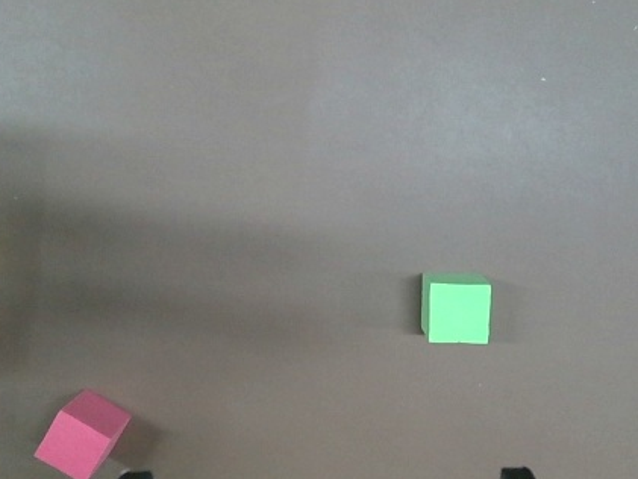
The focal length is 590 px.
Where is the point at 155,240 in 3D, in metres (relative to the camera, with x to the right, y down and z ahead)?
(-0.172, 0.001, 0.636)

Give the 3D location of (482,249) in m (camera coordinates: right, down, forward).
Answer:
(0.172, 0.010, 0.605)

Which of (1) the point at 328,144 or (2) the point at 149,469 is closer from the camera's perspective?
(1) the point at 328,144

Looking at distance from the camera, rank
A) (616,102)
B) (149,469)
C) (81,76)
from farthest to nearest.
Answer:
(149,469) → (81,76) → (616,102)

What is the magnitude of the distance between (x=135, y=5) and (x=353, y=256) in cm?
33.3

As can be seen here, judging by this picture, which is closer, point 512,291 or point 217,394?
point 512,291

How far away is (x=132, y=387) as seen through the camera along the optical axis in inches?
25.99

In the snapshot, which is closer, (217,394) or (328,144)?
(328,144)

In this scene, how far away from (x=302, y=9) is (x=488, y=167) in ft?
0.801

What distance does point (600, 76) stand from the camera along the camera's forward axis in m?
0.572

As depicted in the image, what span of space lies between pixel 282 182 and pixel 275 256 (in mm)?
78

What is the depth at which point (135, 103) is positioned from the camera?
2.032 feet

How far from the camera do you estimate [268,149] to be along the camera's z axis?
61.3cm

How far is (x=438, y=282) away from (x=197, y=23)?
351 mm

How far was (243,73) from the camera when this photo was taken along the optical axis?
23.83 inches

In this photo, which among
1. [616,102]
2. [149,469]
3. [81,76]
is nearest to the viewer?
[616,102]

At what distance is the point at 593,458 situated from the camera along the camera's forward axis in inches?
24.48

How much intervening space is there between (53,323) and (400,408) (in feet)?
1.280

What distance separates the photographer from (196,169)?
24.50 inches

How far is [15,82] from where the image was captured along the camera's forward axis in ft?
2.059

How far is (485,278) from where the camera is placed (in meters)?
0.609

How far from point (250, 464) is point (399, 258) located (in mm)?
288

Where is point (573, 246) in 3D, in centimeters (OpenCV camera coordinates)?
(26.7, 0.7, 59.6)
